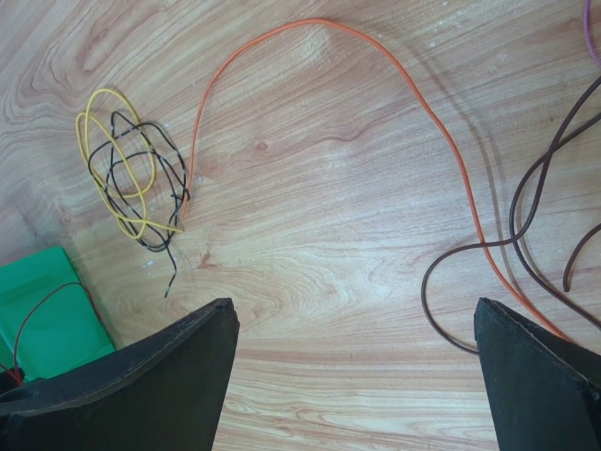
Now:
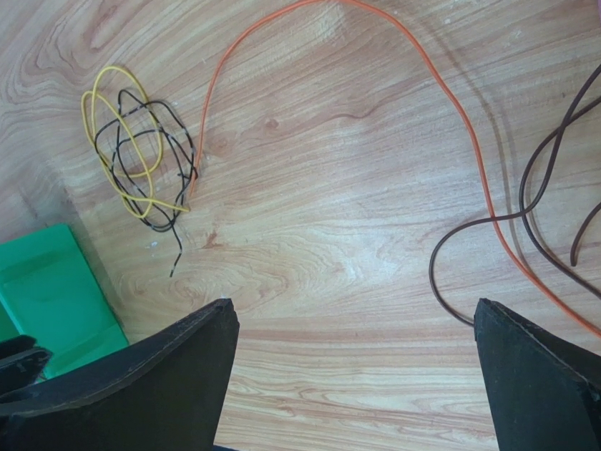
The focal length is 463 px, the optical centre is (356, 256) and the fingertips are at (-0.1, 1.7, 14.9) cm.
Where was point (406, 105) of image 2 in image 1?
[394, 128]
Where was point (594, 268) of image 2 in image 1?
[588, 294]
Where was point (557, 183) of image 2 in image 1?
[548, 208]
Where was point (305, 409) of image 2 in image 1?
[302, 430]
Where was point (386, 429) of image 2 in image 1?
out of view
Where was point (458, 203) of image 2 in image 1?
[449, 227]
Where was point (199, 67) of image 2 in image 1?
[188, 90]
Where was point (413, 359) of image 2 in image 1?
[408, 382]
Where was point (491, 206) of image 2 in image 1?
[480, 230]
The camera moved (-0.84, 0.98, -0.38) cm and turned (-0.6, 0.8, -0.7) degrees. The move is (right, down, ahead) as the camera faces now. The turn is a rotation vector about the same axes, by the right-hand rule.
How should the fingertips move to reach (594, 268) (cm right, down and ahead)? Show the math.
In image 1: (588, 294)
Lens distortion: small
Corrected for the turn = (588, 294) rotated by (0.6, -0.8, 0.7) degrees = (579, 292)
Disparity in y = 292 - 268 = 24 px
Pixels from centre = 292 - 256 = 36 px
Depth = (focal length · move down - pixels from centre · move ahead) / disparity = (463 · 0.98 - 36 · (-0.38)) / 24 = (453.74 - (-13.68)) / 24 = 467.42 / 24 = 19.5 cm
Right of the camera = (x - centre x) · depth / focal length = (594 - 356) · 19.5 / 463 = 10.0 cm
Down from the camera = (y - centre y) · depth / focal length = (268 - 256) · 19.5 / 463 = 0.5 cm
Offset = (right, down, depth) - fingertips = (10.0, 0.5, 19.5) - (-0.1, 1.7, 14.9) = (10.1, -1.2, 4.6) cm
Between the fingers? no
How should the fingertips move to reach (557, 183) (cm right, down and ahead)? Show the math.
In image 1: (548, 208)
Lens distortion: small
Corrected for the turn = (548, 208) rotated by (0.6, -0.8, 0.7) degrees = (541, 206)
Disparity in y = 206 - 183 = 23 px
Pixels from centre = 206 - 256 = -50 px
Depth = (focal length · move down - pixels from centre · move ahead) / disparity = (463 · 0.98 - (-50) · (-0.38)) / 23 = (453.74 - 19) / 23 = 434.74 / 23 = 18.9 cm
Right of the camera = (x - centre x) · depth / focal length = (557 - 356) · 18.9 / 463 = 8.2 cm
Down from the camera = (y - centre y) · depth / focal length = (183 - 256) · 18.9 / 463 = -3.0 cm
Offset = (right, down, depth) - fingertips = (8.2, -3.0, 18.9) - (-0.1, 1.7, 14.9) = (8.3, -4.7, 4.0) cm
Between the fingers? no
